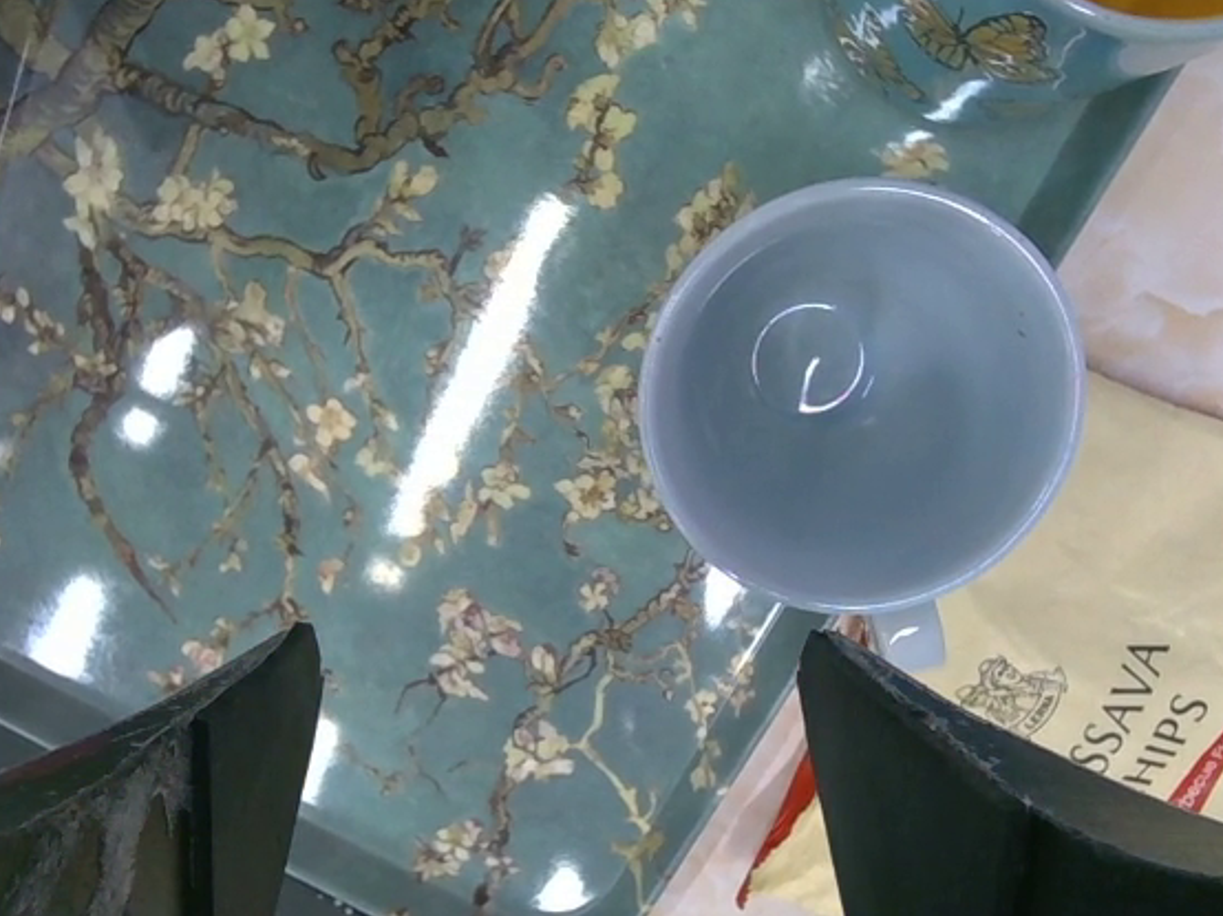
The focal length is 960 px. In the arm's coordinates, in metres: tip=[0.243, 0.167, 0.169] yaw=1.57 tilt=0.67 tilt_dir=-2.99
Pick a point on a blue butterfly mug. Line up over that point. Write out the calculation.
Blue butterfly mug: at (974, 40)
Where the gripper would land: (626, 486)
Gap right in the picture ≈ 0.070 m
Gap up in the picture ≈ 0.103 m
Picture right, in the arm's axes = (cos(yaw), sin(yaw)) = (cos(1.57), sin(1.57)) = (0.001, 1.000)
Picture up, in the arm's axes = (-sin(yaw), cos(yaw)) = (-1.000, 0.001)
Move = gap right * picture right + gap up * picture up = 0.070 * (0.001, 1.000) + 0.103 * (-1.000, 0.001) = (-0.103, 0.070) m
Goal = tip + move = (0.243, 0.167) + (-0.103, 0.070) = (0.140, 0.237) m
Distance to move = sqrt((-0.103)^2 + 0.070^2) = 0.125 m
Lined up before moving (within 0.02 m)? 0.125 >= 0.02, so no
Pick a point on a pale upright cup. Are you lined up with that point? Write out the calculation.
Pale upright cup: at (859, 393)
Where the gripper would land: (626, 486)
Gap right in the picture ≈ 0.063 m
Gap up in the picture ≈ 0.031 m
Picture right, in the arm's axes = (cos(yaw), sin(yaw)) = (cos(1.57), sin(1.57)) = (0.001, 1.000)
Picture up, in the arm's axes = (-sin(yaw), cos(yaw)) = (-1.000, 0.001)
Move = gap right * picture right + gap up * picture up = 0.063 * (0.001, 1.000) + 0.031 * (-1.000, 0.001) = (-0.031, 0.063) m
Goal = tip + move = (0.243, 0.167) + (-0.031, 0.063) = (0.212, 0.230) m
Distance to move = sqrt((-0.031)^2 + 0.063^2) = 0.070 m
Lined up (within 0.02 m)? 0.070 >= 0.02, so no
